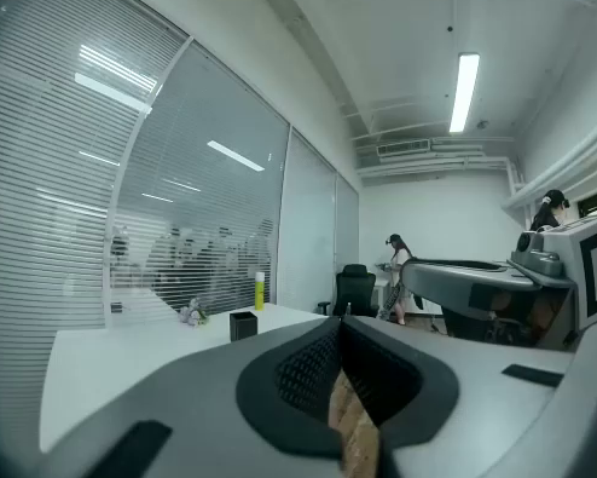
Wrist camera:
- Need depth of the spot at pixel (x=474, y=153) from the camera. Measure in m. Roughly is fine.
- Depth: 1.98m.
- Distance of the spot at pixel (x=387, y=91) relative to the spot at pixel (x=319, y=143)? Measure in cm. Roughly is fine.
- I'd say 136cm.
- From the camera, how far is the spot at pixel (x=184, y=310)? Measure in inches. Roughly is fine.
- Depth: 33in.
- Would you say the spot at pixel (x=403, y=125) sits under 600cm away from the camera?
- yes
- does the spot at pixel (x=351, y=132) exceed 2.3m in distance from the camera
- yes
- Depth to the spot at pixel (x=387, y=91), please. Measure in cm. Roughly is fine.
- Estimated at 195cm.
